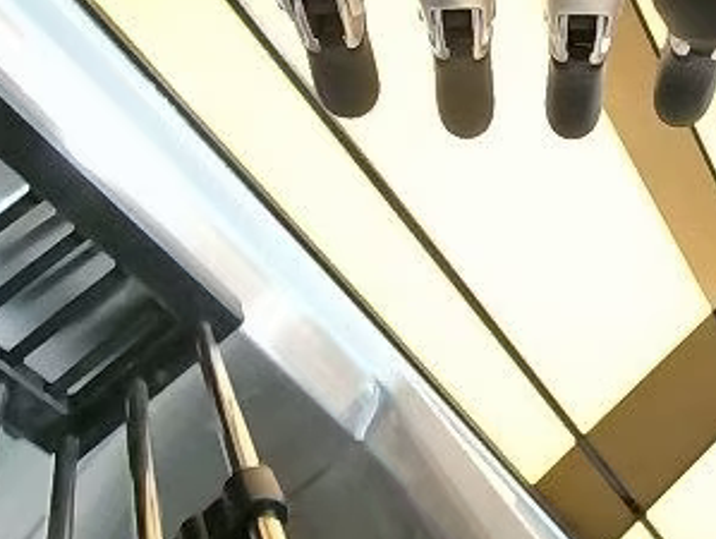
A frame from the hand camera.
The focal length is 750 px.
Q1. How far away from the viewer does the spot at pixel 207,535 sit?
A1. 25.9 centimetres

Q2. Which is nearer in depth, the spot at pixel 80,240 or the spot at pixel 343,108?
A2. The spot at pixel 343,108

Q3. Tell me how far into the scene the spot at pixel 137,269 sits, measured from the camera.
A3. 42.9 centimetres

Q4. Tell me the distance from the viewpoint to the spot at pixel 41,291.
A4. 42.6 centimetres

